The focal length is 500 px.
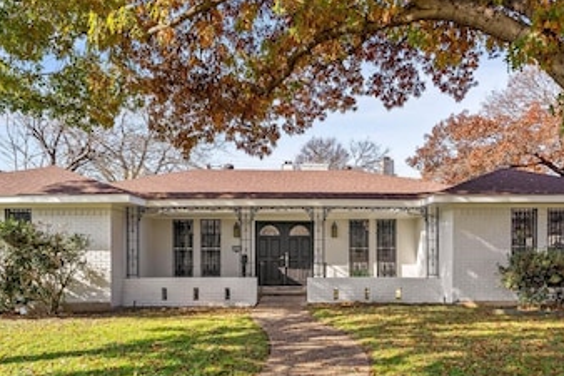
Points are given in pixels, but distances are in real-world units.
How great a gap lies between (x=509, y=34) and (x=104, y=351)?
22.7ft

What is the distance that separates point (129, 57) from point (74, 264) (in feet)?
19.0

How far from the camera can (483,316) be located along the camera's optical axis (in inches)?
420

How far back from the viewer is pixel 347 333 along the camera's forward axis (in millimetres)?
8813

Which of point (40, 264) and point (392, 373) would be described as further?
point (40, 264)

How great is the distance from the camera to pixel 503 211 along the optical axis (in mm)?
13073

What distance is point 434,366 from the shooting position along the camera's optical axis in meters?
6.29

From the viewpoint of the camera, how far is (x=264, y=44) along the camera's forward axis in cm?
779

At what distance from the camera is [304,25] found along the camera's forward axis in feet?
22.0

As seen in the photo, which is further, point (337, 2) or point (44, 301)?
point (44, 301)

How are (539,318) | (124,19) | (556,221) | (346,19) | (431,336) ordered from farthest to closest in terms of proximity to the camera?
1. (556,221)
2. (539,318)
3. (431,336)
4. (346,19)
5. (124,19)

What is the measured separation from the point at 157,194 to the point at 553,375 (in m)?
11.2

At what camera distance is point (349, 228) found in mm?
16006

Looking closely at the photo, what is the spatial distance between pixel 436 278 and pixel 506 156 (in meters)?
12.2

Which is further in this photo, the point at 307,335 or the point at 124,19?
the point at 307,335

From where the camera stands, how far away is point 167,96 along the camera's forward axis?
8684 mm

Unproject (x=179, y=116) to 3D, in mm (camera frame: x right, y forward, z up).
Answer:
(-1769, 8961, 1206)

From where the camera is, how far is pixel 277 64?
7.97 meters

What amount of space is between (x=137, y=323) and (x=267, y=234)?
6.94 metres

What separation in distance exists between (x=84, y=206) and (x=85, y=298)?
231 cm

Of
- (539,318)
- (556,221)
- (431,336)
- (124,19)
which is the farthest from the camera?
(556,221)

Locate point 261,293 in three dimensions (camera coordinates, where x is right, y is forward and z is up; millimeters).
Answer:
(-649, 15600, -3359)

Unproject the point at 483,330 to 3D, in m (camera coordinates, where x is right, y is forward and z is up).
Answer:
(3.76, 8.98, -2.66)
